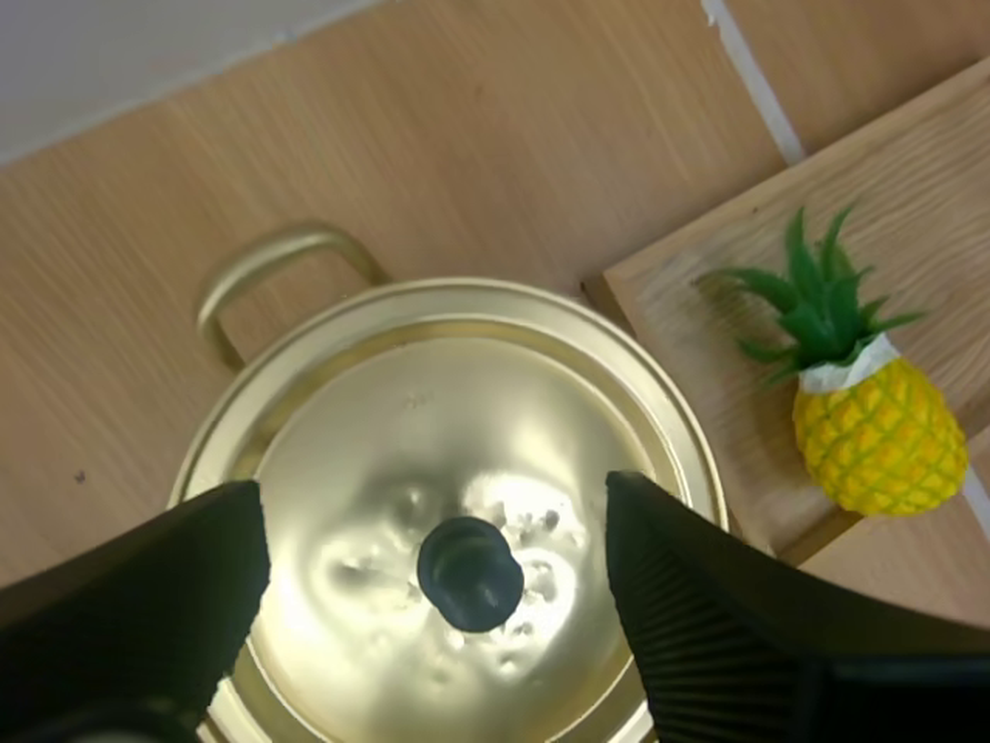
width of the knob at (472,575)? It measures about 3.1 cm.
The lid at (450,482) is how far from the camera? It's roughly 17.8 cm from the lens.
Could you estimate how far the knob at (472,575) is from the camera? Estimated at 15.1 cm.
